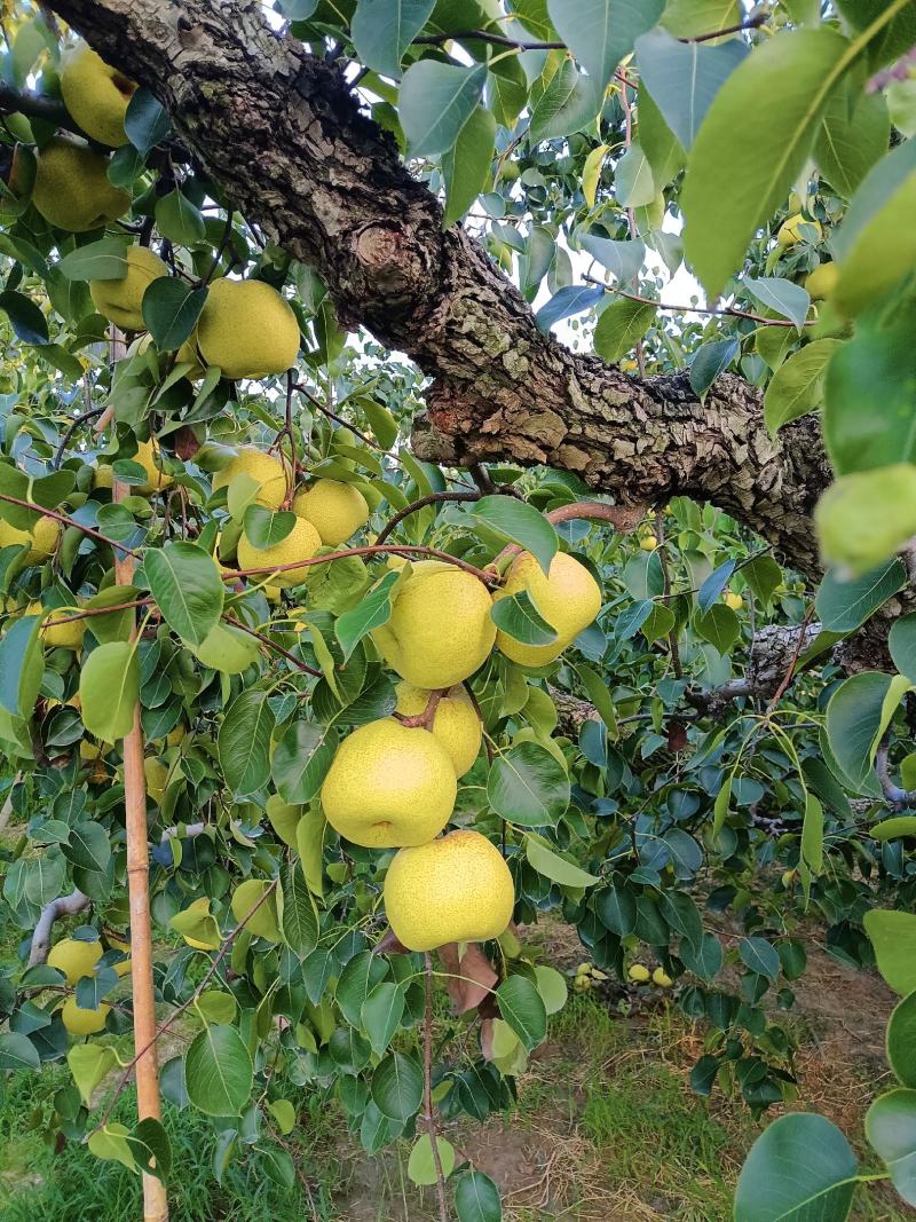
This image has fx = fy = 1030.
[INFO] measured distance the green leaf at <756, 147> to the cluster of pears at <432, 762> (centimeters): 40.5
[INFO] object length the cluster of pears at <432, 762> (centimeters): 25.7
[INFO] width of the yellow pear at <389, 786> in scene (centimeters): 8.4
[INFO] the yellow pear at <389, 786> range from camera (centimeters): 61.5
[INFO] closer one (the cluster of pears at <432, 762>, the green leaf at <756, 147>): green leaf
